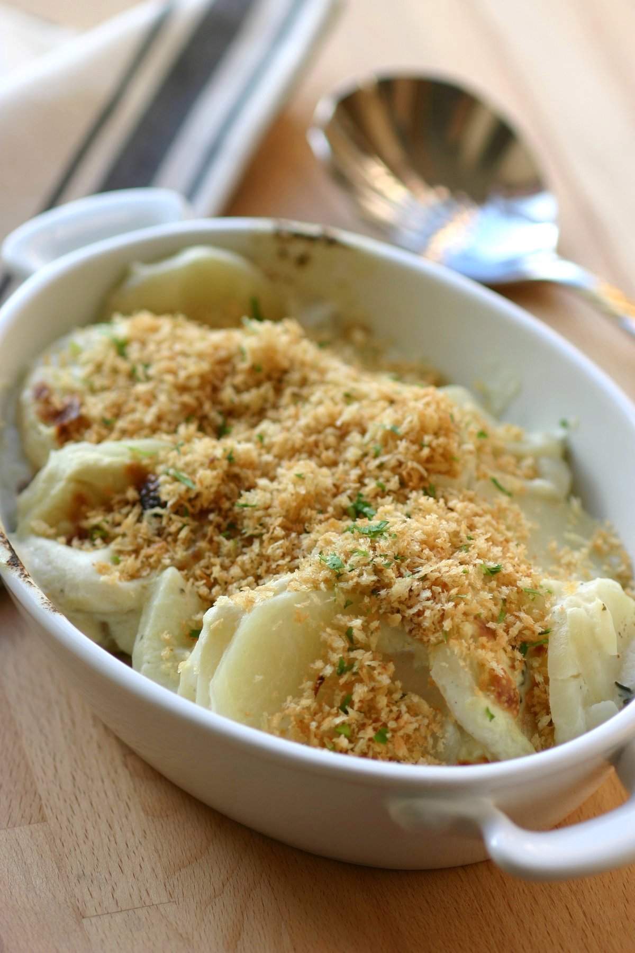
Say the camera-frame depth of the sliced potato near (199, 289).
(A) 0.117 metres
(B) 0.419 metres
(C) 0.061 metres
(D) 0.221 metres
(B) 0.419 metres
